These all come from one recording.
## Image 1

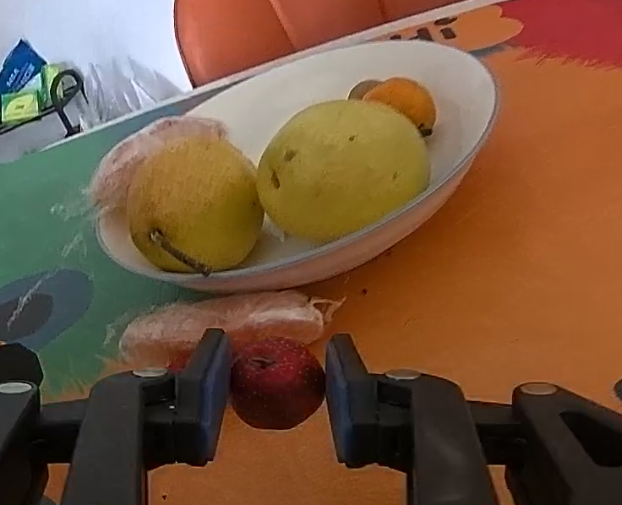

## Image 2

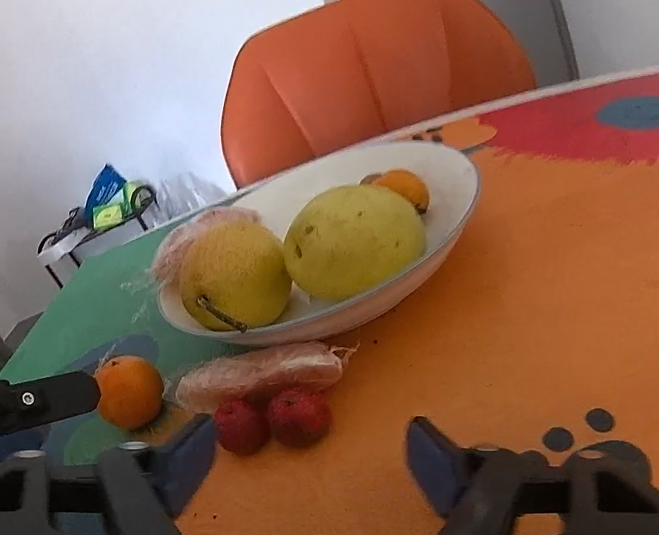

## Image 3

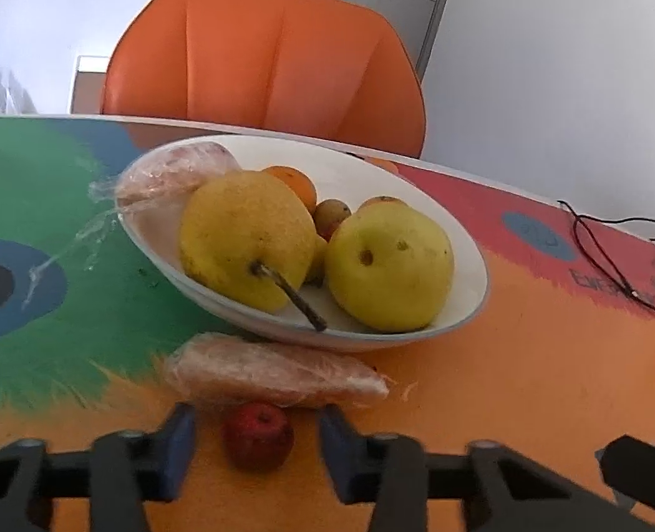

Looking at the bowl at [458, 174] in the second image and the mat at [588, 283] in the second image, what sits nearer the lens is the mat.
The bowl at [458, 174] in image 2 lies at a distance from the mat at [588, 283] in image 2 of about 102 mm.
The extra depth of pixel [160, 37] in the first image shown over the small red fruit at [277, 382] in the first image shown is 1784 mm.
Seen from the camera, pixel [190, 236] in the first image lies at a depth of 242 mm.
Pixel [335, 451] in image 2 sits 185 mm from the camera.
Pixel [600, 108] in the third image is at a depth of 974 mm.
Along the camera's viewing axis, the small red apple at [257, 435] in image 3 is 144 mm out.
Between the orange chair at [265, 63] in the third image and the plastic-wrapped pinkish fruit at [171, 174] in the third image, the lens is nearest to the plastic-wrapped pinkish fruit.
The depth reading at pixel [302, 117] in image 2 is 725 mm.
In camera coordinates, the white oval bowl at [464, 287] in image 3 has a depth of 237 mm.
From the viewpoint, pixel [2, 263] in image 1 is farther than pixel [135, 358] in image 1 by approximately 159 mm.
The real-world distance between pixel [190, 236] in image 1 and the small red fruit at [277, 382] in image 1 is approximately 133 mm.
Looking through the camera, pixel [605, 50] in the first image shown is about 340 mm away.
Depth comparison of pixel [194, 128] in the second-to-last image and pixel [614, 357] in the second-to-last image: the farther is pixel [194, 128] in the second-to-last image.
